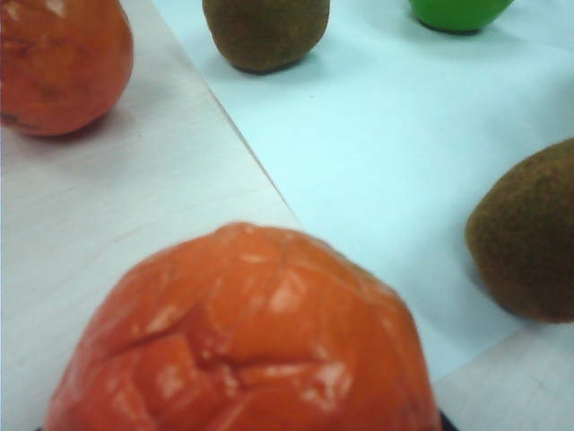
does the spot at pixel <95, 77> sit further than 260 mm away from the lens
(Y/N)

N

Along the viewing direction, how far away is the spot at pixel <294, 150>?

194 mm

Compute the norm of the vector from the spot at pixel <294, 150> to the spot at pixel <333, 57>.

89 mm

Distance of the spot at pixel <222, 65> from the lens?

235 mm

How much distance separates the camera from the spot at pixel <39, 119>?

165 mm

The spot at pixel <333, 57> is how far from the camera?

250 mm

How far does the camera sit from the spot at pixel <230, 105>?

212 mm

What's the z-distance of the spot at pixel <300, 52> from the camera?

219 mm

